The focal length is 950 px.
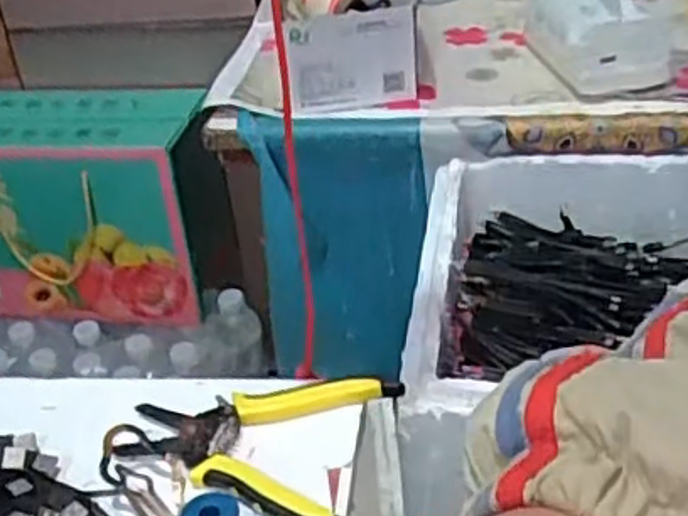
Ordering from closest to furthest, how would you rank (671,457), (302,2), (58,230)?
(671,457), (302,2), (58,230)

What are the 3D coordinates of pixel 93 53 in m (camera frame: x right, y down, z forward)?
(-0.299, -0.245, 1.139)

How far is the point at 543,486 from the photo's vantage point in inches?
10.23

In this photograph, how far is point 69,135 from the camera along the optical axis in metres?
1.041

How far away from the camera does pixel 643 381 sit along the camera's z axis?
28.5 centimetres

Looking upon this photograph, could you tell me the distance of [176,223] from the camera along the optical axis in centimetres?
107.1

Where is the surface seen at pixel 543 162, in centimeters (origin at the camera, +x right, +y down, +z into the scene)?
(17.6, -8.4, 84.4)

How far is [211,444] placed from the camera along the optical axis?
55.3 cm

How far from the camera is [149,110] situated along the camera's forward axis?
1091 mm

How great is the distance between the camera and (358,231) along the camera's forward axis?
0.915m

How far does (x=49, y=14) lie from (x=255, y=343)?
18.02 inches

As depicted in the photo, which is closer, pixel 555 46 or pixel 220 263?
pixel 555 46

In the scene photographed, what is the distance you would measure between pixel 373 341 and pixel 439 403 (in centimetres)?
37.2

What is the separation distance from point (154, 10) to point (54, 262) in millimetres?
313

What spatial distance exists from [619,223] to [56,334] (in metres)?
0.660

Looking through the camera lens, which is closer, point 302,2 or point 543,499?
point 543,499

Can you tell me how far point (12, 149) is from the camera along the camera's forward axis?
3.373ft

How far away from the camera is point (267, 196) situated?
0.883 metres

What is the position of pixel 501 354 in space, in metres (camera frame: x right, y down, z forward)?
(0.107, 0.066, 0.648)

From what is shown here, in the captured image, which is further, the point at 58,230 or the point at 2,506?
the point at 58,230

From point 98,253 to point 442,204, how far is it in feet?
1.509

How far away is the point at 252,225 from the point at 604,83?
0.454m

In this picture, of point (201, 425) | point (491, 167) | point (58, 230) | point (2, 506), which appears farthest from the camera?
point (58, 230)
